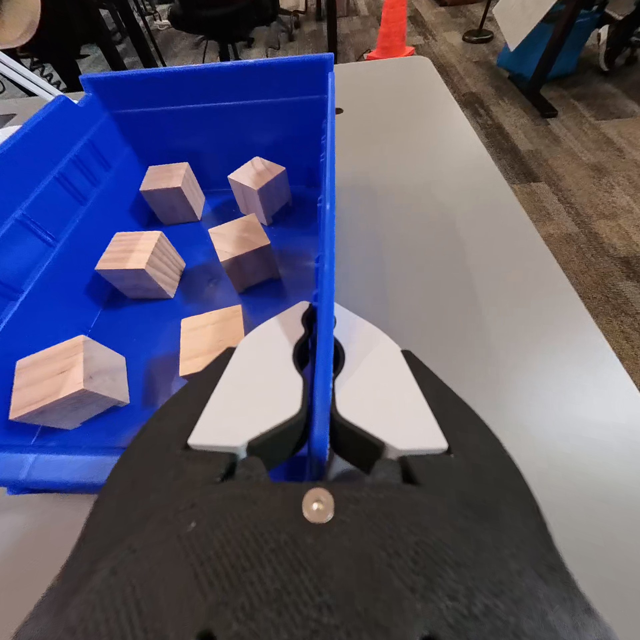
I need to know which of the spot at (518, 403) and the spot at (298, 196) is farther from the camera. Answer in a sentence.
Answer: That's the spot at (298, 196).
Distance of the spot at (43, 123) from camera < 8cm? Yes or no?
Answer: no
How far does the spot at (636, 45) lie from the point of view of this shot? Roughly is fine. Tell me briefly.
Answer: Estimated at 174cm.
